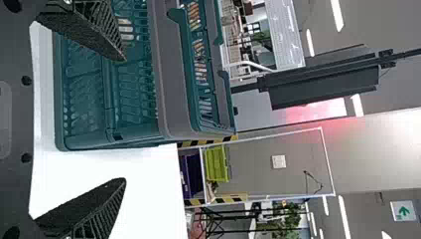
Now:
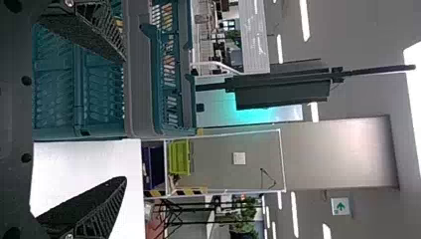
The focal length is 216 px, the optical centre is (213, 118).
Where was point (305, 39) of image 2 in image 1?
[338, 29]
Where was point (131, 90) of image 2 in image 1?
[163, 85]
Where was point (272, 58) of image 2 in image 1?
[305, 52]
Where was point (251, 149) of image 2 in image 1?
[291, 151]
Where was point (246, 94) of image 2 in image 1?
[282, 91]
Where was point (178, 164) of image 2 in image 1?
[215, 171]
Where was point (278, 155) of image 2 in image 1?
[322, 156]
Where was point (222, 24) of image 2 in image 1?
[247, 28]
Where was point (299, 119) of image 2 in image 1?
[340, 115]
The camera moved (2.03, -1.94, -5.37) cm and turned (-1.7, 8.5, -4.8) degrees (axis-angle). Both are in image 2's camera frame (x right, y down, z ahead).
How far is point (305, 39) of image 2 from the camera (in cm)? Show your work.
In image 1: (338, 29)
Lens distortion: small
Without the rotation = (338, 29) rotated by (1.7, -8.5, 4.8) degrees = (306, 37)
Parallax in y = 37 - 39 = -2 px, too small to triangulate
Depth ≈ 450.5 cm
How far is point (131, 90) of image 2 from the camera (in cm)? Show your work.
In image 1: (163, 85)
Lens distortion: small
Without the rotation = (163, 85) rotated by (1.7, -8.5, 4.8) degrees = (131, 71)
Parallax in y = 71 - 90 = -19 px
Pixels from centre = 71 - 118 = -47 px
Depth = (focal length · move down - pixels from centre · move ahead) / parallax = (216 · (-1.94) - (-47) · (-5.37)) / (-19) = (-419.04 - 252.39) / (-19) = -671.43 / (-19) = 35.3 cm
